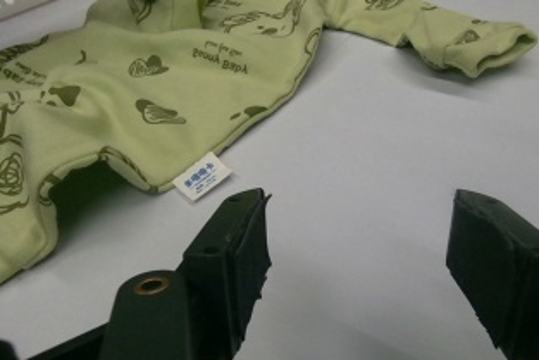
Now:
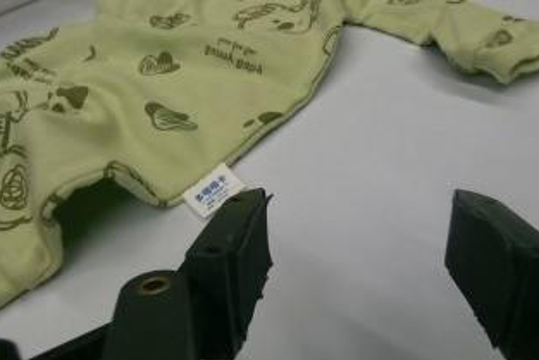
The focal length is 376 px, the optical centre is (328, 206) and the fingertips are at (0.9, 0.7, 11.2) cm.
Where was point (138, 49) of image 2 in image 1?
[128, 52]
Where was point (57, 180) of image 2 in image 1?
[54, 162]
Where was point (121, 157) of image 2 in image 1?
[113, 145]
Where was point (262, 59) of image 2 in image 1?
[247, 60]
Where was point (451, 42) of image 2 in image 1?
[423, 41]
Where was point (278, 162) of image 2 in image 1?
[265, 153]
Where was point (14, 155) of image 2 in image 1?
[10, 144]
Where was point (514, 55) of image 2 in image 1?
[480, 51]
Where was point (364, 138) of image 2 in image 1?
[344, 129]
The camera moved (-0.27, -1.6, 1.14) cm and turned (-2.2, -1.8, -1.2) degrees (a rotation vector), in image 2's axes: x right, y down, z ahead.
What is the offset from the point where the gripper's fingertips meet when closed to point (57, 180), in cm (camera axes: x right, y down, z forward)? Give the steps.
Same point in image 1: (54, 162)
Lens distortion: small
Without the rotation = (54, 162) rotated by (2.2, 1.8, 1.2) degrees = (71, 143)
Disparity in y = 143 - 180 = -37 px
Pixels from centre = 143 - 206 = -63 px
Depth = (focal length * move down - pixels from centre * move ahead) / disparity = (376 * (-1.6) - (-63) * 1.14) / (-37) = (-601.6 - (-71.82)) / (-37) = -529.78 / (-37) = 14.3 cm
Right of the camera = (x - centre x) * depth / focal length = (57 - 328) * 14.3 / 376 = -10.3 cm
Down from the camera = (y - centre y) * depth / focal length = (180 - 206) * 14.3 / 376 = -1.0 cm
Offset = (right, down, depth) - fingertips = (-10.3, -1.0, 14.3) - (0.9, 0.7, 11.2) = (-11.2, -1.7, 3.1) cm
Is that point where the fingertips would close? no
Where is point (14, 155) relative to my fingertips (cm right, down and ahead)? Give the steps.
Same point in image 1: (10, 144)
Lens distortion: small
Without the rotation = (10, 144) rotated by (2.2, 1.8, 1.2) degrees = (29, 124)
Disparity in y = 124 - 155 = -31 px
Pixels from centre = 124 - 206 = -82 px
Depth = (focal length * move down - pixels from centre * move ahead) / disparity = (376 * (-1.6) - (-82) * 1.14) / (-31) = (-601.6 - (-93.48)) / (-31) = -508.12 / (-31) = 16.4 cm
Right of the camera = (x - centre x) * depth / focal length = (14 - 328) * 16.4 / 376 = -13.7 cm
Down from the camera = (y - centre y) * depth / focal length = (155 - 206) * 16.4 / 376 = -2.2 cm
Offset = (right, down, depth) - fingertips = (-13.7, -2.2, 16.4) - (0.9, 0.7, 11.2) = (-14.6, -2.9, 5.2) cm
Is that point where the fingertips would close? no
